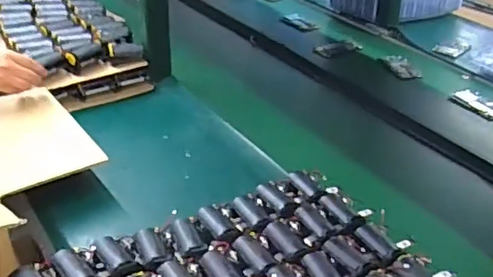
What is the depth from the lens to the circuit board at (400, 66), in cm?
133.9
